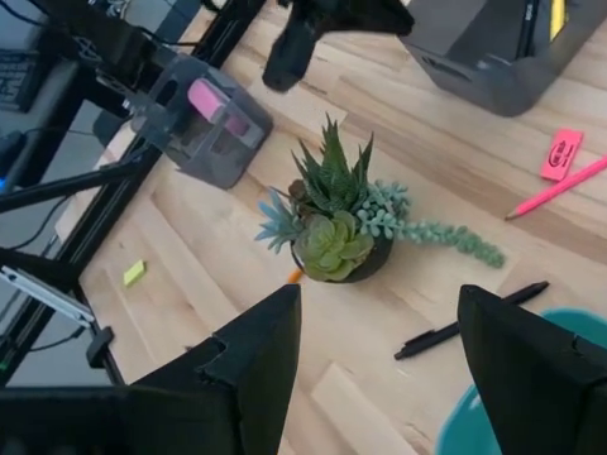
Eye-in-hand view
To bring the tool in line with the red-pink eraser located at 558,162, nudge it right.
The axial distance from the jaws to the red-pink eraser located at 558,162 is 10.2 inches.
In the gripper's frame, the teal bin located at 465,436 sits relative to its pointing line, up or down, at 6.6 inches down.
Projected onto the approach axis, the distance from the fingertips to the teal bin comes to 4.4 inches.
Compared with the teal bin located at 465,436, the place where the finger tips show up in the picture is higher.
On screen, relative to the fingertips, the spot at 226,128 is higher.
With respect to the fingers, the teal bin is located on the right.
